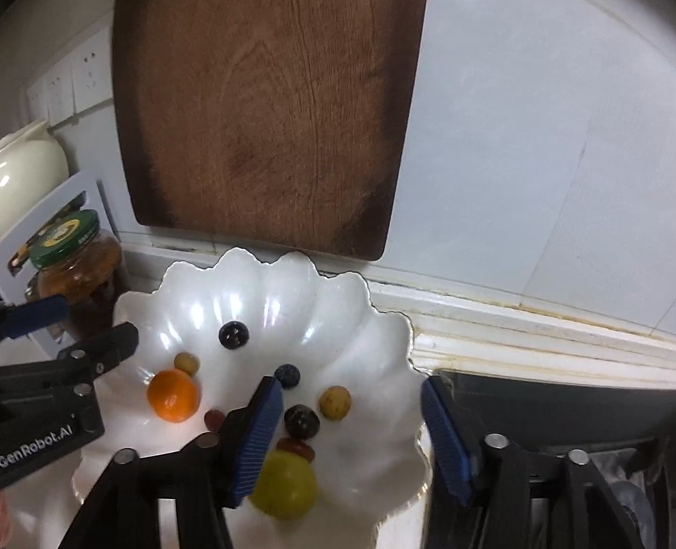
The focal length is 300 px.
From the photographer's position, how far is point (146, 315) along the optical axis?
244 millimetres

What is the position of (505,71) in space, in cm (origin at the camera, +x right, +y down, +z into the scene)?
(11.7, -15.0, 15.5)

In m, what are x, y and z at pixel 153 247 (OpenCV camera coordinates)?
(-0.241, -0.039, 0.340)

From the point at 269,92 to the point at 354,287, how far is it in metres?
0.176

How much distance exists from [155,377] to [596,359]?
497 millimetres

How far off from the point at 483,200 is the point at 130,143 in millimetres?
328

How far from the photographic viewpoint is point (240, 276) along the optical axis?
28.7 centimetres

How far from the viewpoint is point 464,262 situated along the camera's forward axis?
26.8 centimetres

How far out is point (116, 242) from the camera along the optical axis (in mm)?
234

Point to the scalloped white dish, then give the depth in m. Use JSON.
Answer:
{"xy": [347, 306], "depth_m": 0.269}

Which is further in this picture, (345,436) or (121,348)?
(345,436)

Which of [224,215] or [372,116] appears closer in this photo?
[372,116]

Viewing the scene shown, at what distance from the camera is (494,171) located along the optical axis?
0.679 ft

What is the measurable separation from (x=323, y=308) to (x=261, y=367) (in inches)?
3.14

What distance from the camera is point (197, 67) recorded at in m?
0.171

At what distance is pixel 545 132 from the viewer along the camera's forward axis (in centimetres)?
17.3

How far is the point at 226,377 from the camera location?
0.821ft

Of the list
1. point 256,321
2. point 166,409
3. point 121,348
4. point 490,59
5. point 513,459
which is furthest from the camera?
point 256,321

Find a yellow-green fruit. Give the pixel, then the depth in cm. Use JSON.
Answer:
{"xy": [285, 488], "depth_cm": 14.5}
